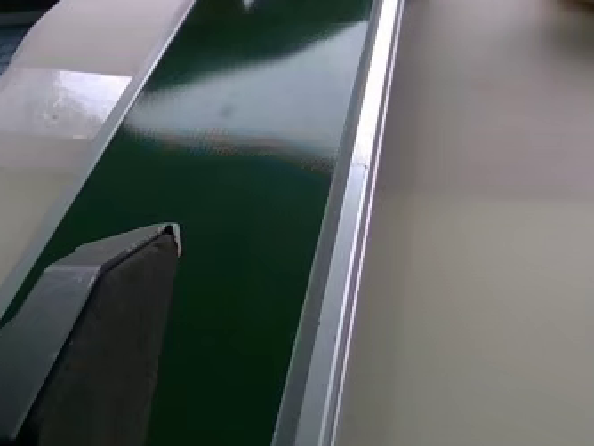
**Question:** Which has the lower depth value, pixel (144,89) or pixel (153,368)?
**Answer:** pixel (153,368)

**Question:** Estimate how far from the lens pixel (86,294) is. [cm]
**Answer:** 7.5

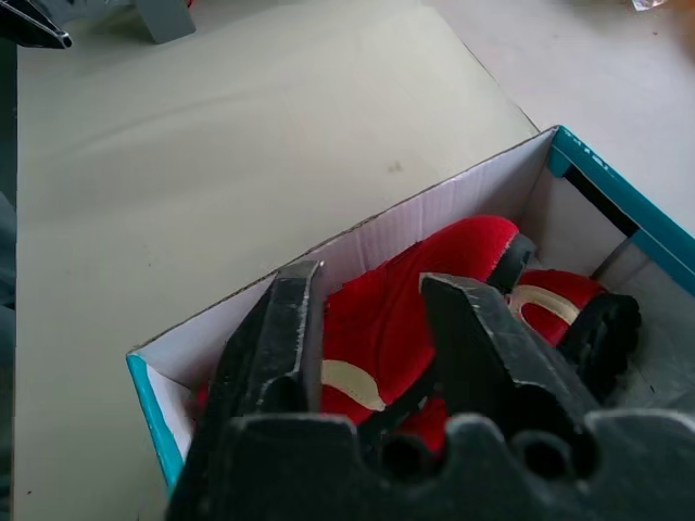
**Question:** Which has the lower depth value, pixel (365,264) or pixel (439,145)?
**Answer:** pixel (365,264)

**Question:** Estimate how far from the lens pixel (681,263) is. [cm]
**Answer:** 18.3

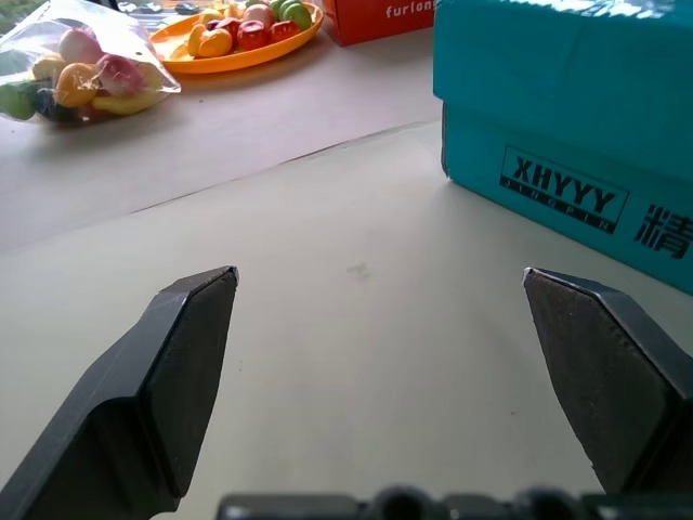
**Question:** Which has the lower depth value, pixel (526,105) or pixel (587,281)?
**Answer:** pixel (587,281)

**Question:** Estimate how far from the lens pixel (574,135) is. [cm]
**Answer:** 16.7

